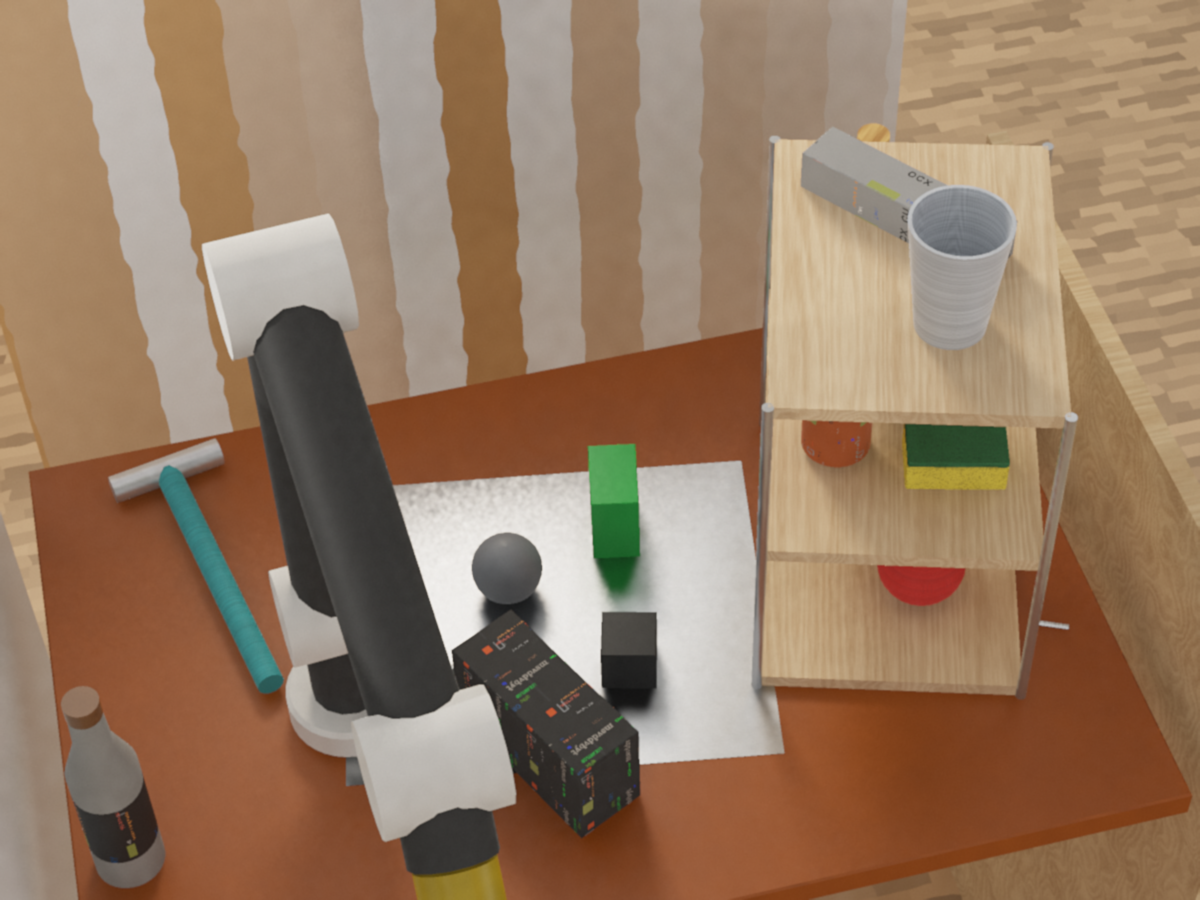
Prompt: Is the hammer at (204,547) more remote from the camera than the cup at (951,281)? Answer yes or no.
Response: yes

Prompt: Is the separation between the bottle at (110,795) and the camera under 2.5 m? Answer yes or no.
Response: yes

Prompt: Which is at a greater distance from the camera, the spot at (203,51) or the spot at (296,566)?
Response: the spot at (203,51)

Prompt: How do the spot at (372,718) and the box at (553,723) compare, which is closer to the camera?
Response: the spot at (372,718)

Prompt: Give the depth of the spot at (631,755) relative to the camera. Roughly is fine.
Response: 2.0 m

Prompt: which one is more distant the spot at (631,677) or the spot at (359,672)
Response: the spot at (631,677)

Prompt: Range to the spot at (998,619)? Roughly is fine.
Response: 2.2 m

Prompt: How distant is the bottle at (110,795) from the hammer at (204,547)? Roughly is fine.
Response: 0.4 m

